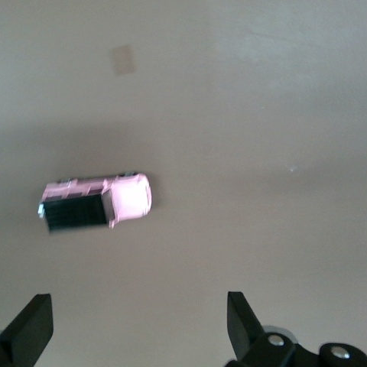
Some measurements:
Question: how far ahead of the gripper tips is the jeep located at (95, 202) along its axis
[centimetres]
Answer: 17.5

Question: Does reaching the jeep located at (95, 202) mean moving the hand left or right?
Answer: left

